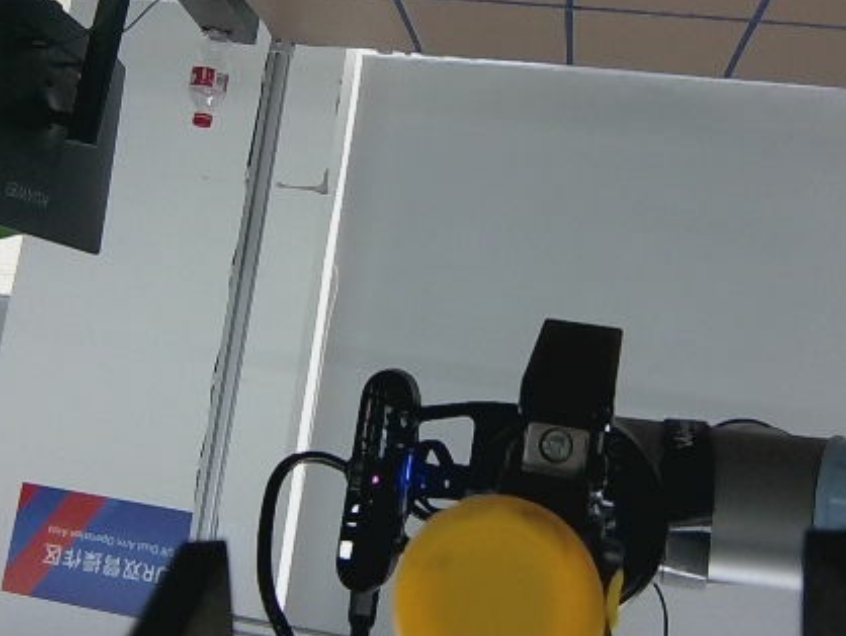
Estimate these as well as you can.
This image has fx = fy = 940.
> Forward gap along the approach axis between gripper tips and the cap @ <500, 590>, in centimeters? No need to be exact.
10 centimeters
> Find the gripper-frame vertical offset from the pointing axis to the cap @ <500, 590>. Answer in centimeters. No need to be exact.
Down 6 centimeters
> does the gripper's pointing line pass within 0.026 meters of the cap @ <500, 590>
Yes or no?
No
